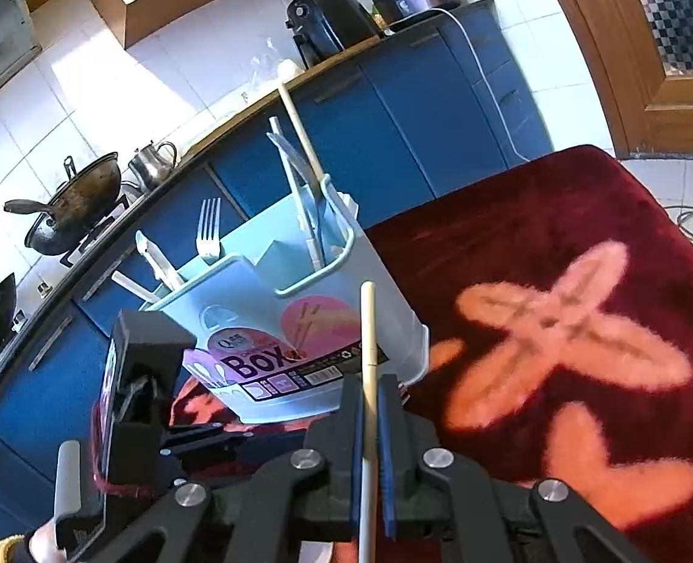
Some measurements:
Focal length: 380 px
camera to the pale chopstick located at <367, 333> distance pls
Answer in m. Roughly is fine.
0.12 metres.
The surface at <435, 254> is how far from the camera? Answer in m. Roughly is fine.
0.36 metres.
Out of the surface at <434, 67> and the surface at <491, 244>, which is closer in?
The surface at <491, 244>.
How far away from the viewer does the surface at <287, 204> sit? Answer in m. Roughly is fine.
0.25 metres.
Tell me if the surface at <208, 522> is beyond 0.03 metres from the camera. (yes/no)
Yes.
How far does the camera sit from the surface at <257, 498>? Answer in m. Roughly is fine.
0.07 metres.
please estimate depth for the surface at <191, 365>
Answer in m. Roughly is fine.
0.28 metres.
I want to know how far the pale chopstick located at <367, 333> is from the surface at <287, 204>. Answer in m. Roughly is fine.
0.16 metres.
